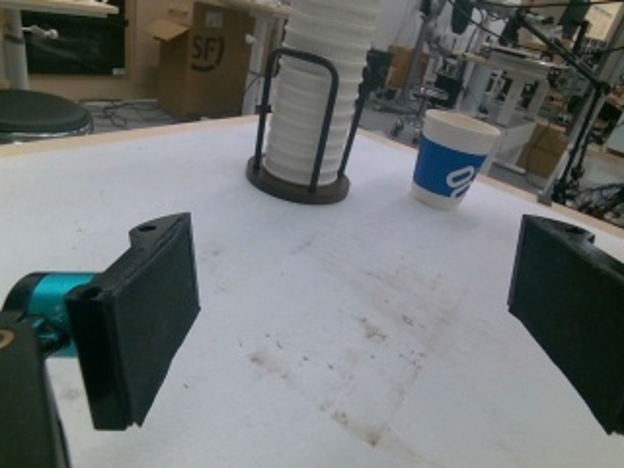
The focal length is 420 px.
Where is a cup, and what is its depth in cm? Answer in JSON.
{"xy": [461, 139], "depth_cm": 42.0}
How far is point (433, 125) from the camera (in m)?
0.434
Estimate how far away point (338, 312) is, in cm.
26.9
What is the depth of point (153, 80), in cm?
283.9
